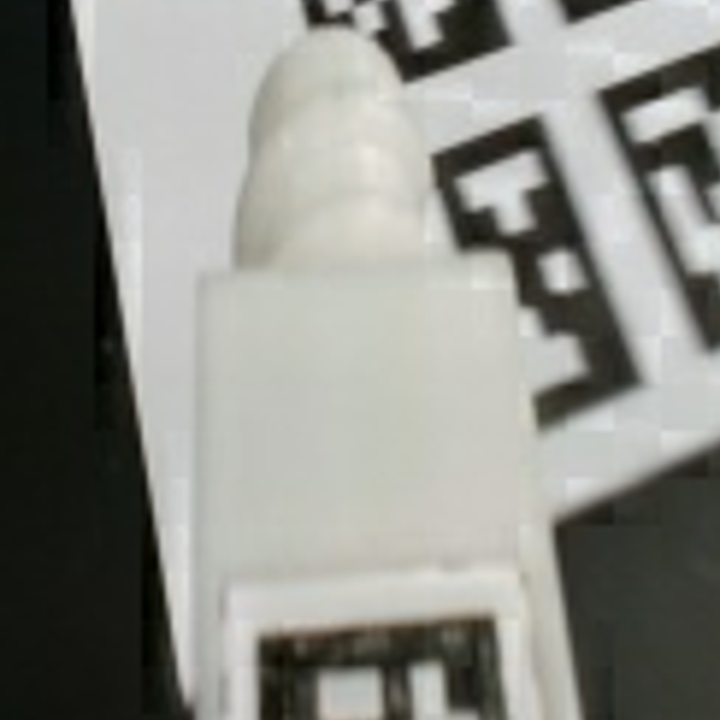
the spot at pixel 711,50-the spot at pixel 717,327 closer to camera	The spot at pixel 717,327.
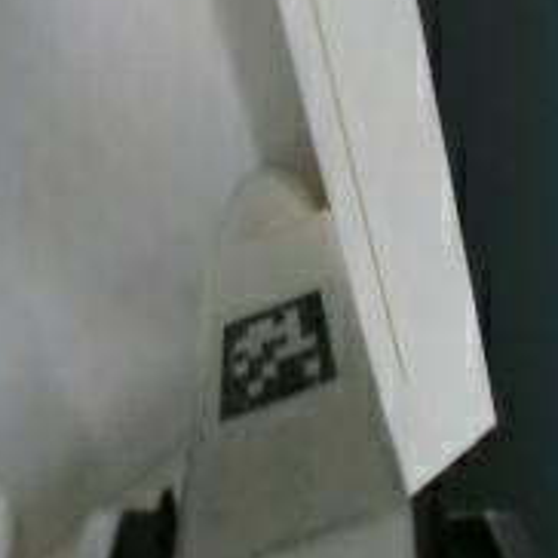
the chunky white leg at pixel 280,351-the spot at pixel 29,216 closer to camera	The chunky white leg at pixel 280,351.
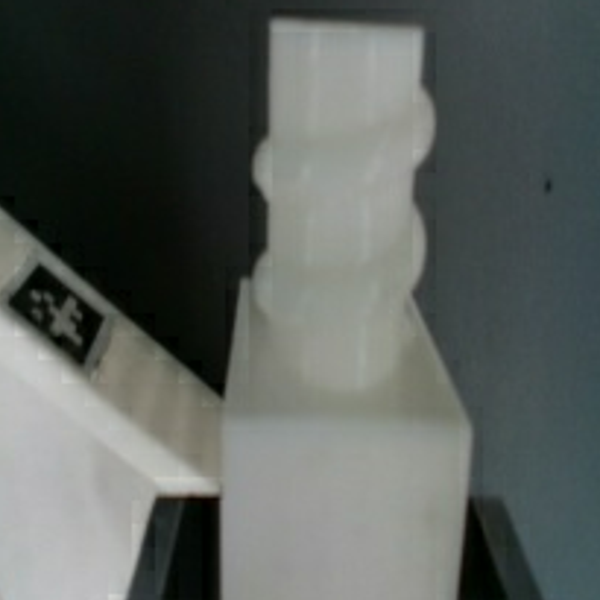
the white tabletop at pixel 86,402-the spot at pixel 165,141 closer to camera	The white tabletop at pixel 86,402.
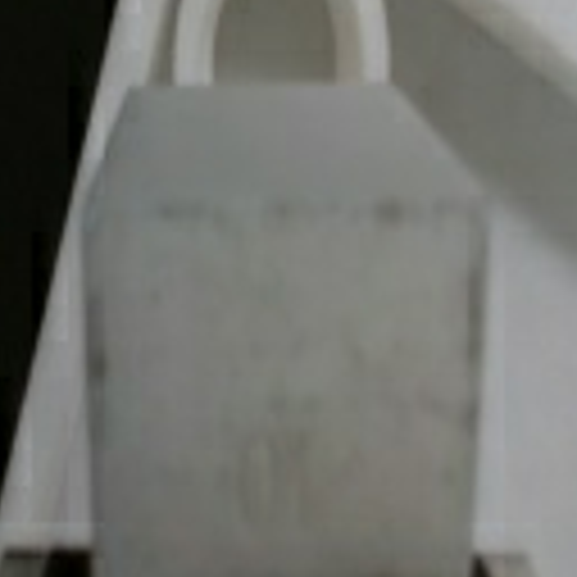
the spot at pixel 11,542-the spot at pixel 47,156 closer to camera	The spot at pixel 11,542.
